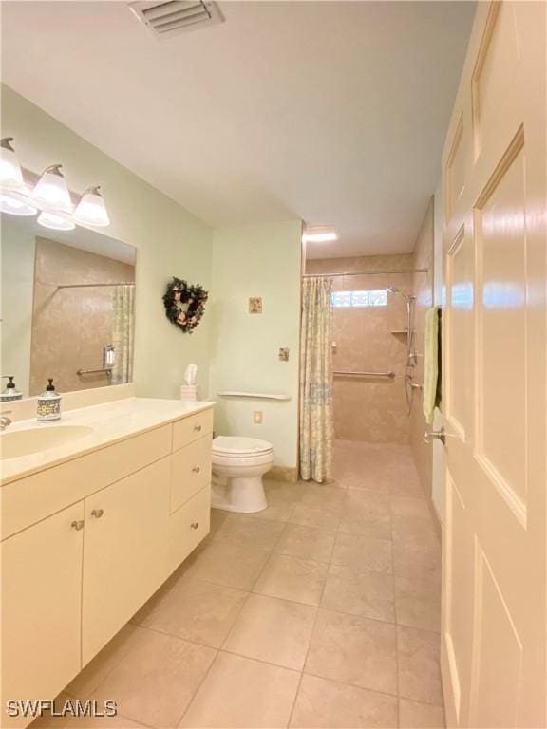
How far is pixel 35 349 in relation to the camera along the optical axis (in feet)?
5.01

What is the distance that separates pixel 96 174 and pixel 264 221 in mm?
1420

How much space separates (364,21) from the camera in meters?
1.14

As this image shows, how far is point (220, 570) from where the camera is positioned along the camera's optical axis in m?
1.71

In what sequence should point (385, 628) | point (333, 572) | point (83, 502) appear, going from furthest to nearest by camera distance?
point (333, 572) > point (385, 628) > point (83, 502)

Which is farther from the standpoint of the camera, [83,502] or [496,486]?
[83,502]

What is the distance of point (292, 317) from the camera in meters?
2.88

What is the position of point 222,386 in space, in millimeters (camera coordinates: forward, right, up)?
(3090, -480, -211)

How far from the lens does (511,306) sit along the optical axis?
54 cm

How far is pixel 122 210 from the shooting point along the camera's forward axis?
6.64ft

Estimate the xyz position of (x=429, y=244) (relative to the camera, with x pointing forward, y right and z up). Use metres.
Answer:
(2.55, 1.22, 0.94)

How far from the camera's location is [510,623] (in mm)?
508

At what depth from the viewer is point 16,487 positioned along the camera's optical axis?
2.73 feet

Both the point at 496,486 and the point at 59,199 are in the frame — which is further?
the point at 59,199

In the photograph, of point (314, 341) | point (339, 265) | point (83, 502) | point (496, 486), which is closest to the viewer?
point (496, 486)

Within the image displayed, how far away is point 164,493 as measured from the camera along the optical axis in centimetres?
145

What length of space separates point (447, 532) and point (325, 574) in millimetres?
875

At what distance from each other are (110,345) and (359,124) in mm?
1811

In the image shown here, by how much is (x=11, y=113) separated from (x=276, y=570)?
2500 mm

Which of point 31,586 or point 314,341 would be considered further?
point 314,341

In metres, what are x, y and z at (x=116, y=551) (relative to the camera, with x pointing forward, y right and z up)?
(1.17, -0.56, -0.67)

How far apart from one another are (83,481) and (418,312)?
9.81ft

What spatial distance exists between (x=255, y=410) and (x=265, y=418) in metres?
0.11
